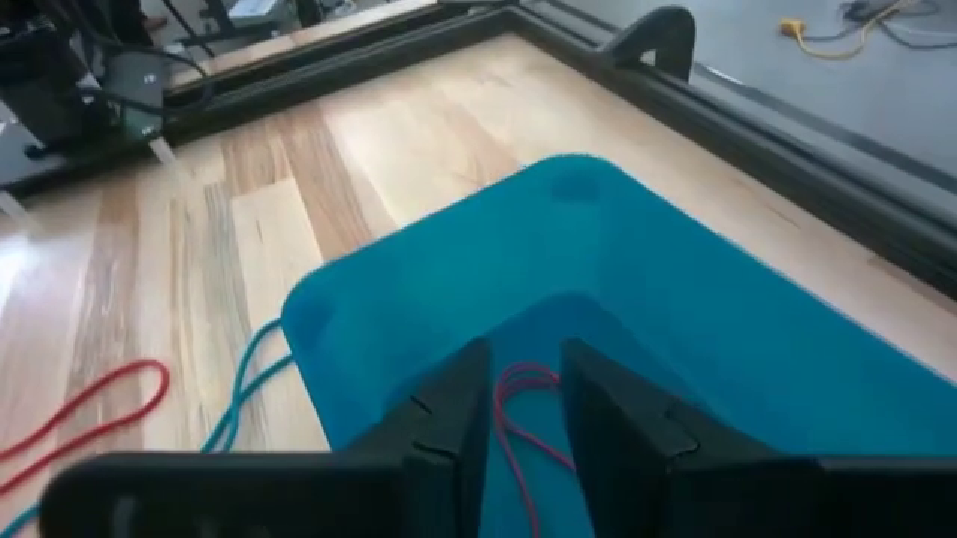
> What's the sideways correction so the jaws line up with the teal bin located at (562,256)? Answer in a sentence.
It's 25 mm right.
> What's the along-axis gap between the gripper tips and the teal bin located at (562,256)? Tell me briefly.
Something like 102 mm.
